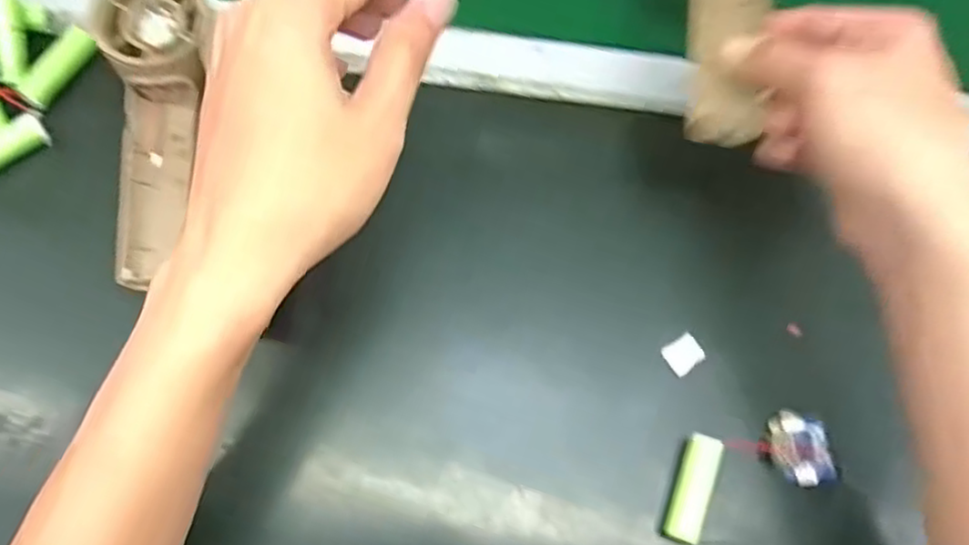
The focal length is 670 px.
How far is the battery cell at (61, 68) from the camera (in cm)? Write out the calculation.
Opposite edges: (87, 32), (26, 101)
True size ≈ 5.1 cm
Size in the image = sqrt((87 - 26)^2 + (101 - 32)^2) = 92 px
Depth = focal length * true size / size in the image = 670 * 5.1 / 92 = 37.1 cm
